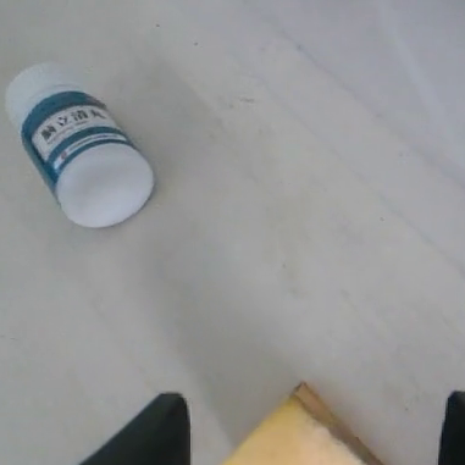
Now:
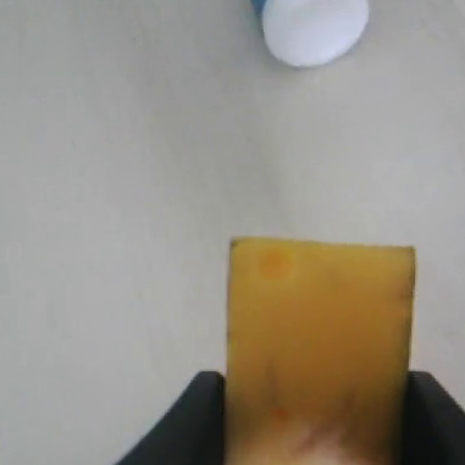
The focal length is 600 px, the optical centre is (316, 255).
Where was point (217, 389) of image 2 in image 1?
on the gripper
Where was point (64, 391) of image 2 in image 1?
out of view
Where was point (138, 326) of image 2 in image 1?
[41, 459]
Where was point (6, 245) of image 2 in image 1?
out of view
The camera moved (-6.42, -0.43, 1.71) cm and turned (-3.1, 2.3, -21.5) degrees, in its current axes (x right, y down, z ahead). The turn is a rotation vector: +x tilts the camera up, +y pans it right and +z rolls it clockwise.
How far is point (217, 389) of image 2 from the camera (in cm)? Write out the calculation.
Match in image 1: it moves with the camera, so can't triangulate
Estimated depth ≈ 10.7 cm
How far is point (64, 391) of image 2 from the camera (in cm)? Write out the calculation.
Match in image 1: out of view, so can't triangulate
Estimated depth ≈ 18.7 cm
